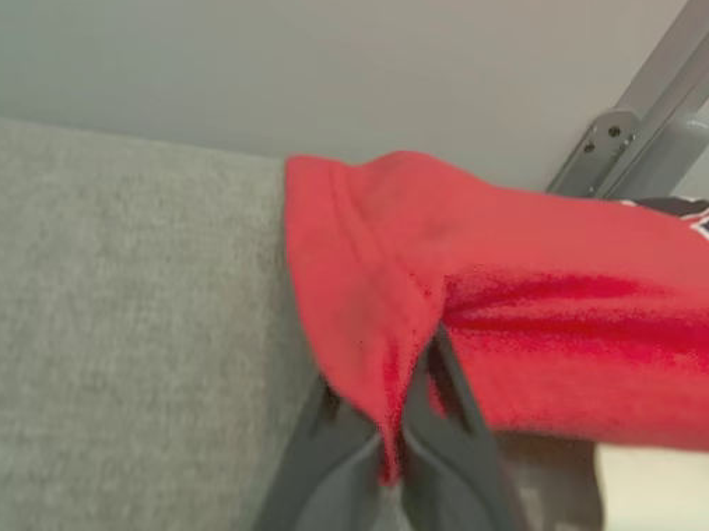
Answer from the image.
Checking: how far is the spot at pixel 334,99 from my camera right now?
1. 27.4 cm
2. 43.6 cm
2. 43.6 cm
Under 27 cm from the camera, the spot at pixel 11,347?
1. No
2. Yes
2. Yes
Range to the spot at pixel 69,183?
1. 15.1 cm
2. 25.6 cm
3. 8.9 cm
1. 15.1 cm
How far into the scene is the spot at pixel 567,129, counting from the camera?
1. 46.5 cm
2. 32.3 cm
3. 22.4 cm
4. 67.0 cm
1. 46.5 cm
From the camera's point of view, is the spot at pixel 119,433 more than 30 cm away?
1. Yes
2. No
2. No
